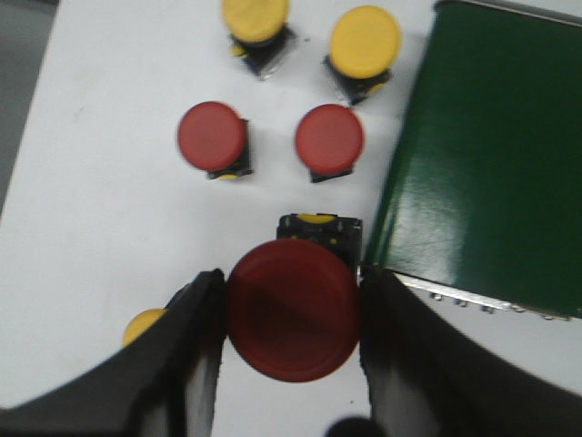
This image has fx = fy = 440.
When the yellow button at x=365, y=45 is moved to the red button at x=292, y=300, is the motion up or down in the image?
down
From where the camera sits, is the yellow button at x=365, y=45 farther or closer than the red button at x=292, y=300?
farther
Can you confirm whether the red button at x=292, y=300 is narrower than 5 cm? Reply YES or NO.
YES
